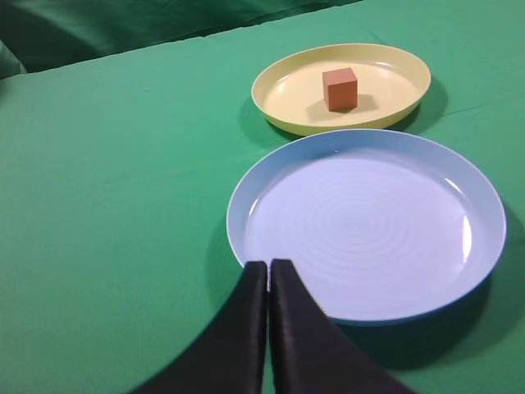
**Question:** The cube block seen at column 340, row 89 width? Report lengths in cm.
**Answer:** It measures about 3.5 cm.

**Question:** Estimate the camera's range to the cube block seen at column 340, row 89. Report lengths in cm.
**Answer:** The camera is 43.8 cm from the cube block seen at column 340, row 89.

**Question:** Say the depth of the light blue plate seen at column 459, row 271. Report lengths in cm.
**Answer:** Maybe 27.0 cm.

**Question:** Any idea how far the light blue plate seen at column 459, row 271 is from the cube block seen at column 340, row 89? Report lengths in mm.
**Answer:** Straight line: 237 mm.

